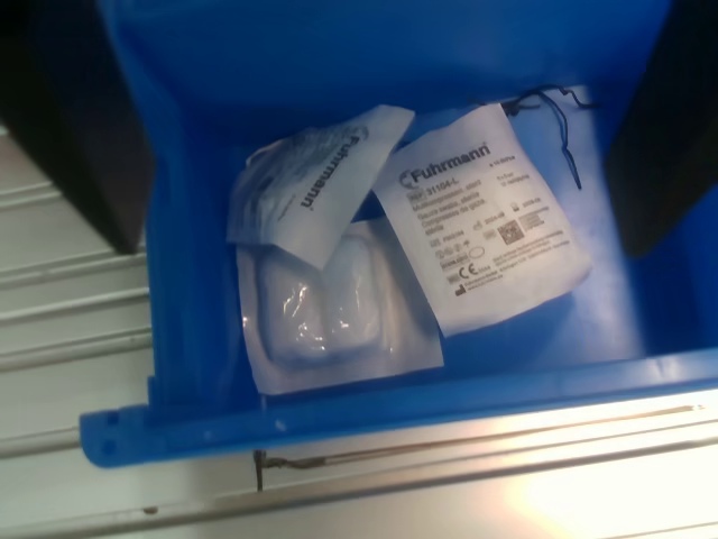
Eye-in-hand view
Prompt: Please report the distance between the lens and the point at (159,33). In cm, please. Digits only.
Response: 23.2

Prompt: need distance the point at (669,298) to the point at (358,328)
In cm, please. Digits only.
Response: 13.4

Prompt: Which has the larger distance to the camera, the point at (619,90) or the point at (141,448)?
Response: point at (619,90)

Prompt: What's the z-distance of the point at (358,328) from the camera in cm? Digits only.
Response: 28.5

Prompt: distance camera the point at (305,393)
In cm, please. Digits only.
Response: 30.4

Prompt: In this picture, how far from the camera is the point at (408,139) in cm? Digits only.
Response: 32.5

